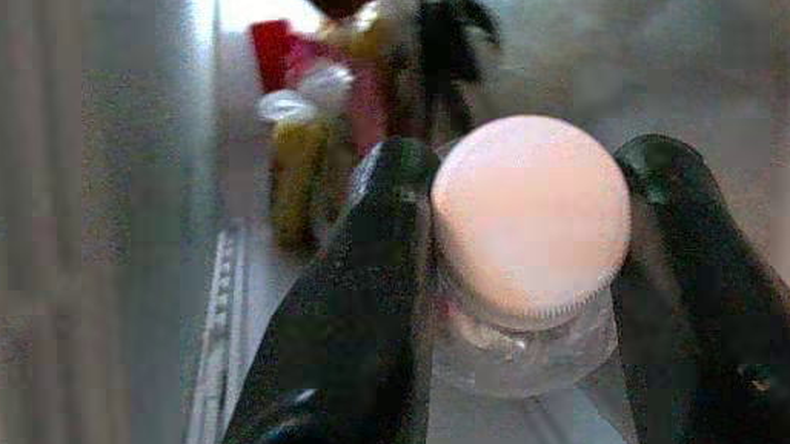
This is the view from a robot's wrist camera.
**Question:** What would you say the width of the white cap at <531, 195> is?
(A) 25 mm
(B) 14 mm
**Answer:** A

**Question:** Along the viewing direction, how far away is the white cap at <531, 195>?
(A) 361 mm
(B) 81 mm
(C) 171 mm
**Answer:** B

